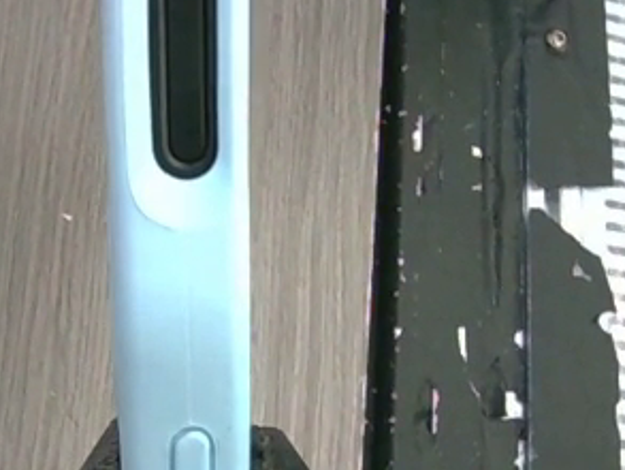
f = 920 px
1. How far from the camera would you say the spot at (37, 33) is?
It's about 378 mm away.
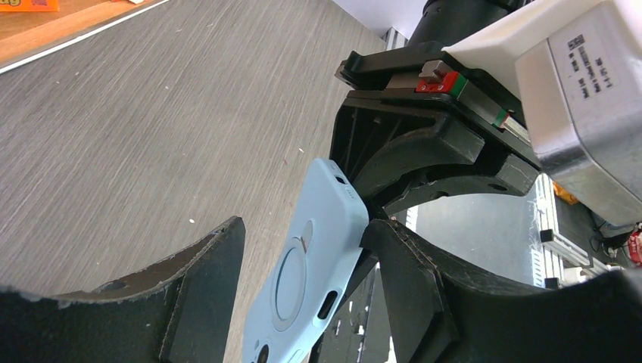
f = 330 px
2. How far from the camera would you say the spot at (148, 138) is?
It's about 376 mm away.
